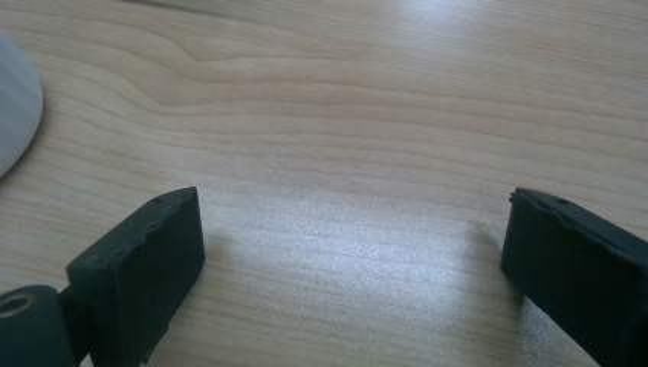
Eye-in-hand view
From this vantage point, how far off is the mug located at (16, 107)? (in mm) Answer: ~109 mm
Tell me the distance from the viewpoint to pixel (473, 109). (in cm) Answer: ~12.7 cm
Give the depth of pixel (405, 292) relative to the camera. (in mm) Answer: ~96 mm
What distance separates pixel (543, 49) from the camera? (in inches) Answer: ~5.6 in
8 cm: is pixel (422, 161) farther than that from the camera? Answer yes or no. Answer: yes
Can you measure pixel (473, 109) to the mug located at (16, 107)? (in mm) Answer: ~160 mm
